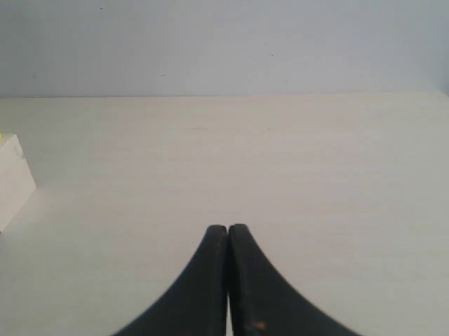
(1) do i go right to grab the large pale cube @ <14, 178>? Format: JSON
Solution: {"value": false}
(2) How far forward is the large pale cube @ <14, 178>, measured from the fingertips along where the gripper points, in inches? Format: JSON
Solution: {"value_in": 10.6}
